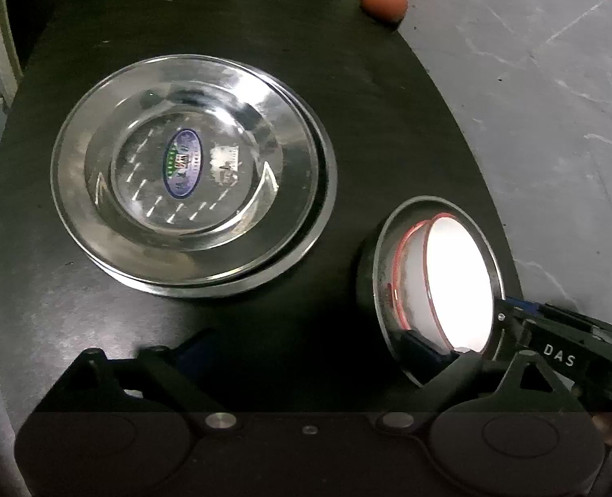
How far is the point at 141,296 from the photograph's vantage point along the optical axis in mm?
147

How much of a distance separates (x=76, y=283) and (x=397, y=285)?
17.7cm

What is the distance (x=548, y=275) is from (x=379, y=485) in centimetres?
35.4

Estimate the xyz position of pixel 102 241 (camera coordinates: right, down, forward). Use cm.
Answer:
(-9.8, -0.4, 12.2)

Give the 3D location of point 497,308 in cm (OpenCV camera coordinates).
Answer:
(13.7, 4.2, 18.1)

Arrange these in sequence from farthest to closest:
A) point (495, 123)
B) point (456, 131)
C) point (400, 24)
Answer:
point (400, 24)
point (456, 131)
point (495, 123)

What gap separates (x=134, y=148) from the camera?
0.158 metres

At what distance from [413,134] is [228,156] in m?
0.200

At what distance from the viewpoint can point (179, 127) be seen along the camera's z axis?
174 mm

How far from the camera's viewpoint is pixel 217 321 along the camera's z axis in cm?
16.1

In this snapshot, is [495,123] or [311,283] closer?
[311,283]

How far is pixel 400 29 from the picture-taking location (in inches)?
14.78

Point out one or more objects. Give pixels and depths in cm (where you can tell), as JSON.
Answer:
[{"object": "steel bowl", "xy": [383, 241]}, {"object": "white red-rimmed bowl", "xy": [456, 282], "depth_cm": 15.8}, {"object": "black round table", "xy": [366, 116], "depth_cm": 26.4}]

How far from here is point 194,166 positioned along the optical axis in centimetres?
17.3

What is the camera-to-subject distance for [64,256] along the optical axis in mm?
133

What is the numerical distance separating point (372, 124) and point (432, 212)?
130 mm

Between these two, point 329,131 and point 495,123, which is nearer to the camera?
point 329,131

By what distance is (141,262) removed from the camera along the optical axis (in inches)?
5.10
